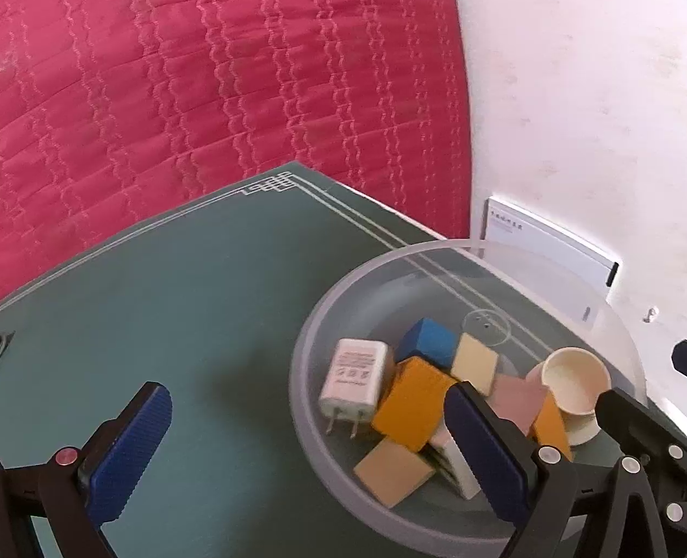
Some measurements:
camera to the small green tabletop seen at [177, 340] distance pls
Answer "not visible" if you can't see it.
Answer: ~25.2 centimeters
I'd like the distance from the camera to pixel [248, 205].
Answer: ~44.1 centimeters
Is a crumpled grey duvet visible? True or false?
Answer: false
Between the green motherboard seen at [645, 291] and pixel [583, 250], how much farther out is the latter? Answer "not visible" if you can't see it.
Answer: not visible
